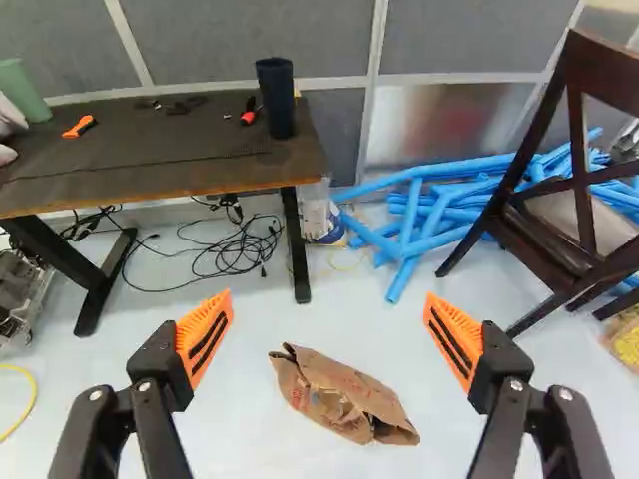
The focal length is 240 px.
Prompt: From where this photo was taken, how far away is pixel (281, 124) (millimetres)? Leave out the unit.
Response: 623

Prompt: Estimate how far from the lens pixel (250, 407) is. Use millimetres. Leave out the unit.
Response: 797

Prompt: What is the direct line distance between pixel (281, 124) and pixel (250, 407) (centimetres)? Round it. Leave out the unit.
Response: 89

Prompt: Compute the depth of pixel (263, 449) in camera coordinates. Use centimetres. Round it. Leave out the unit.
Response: 73

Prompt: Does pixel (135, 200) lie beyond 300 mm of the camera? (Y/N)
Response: Y.

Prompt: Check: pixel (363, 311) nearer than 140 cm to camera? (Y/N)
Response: Y.

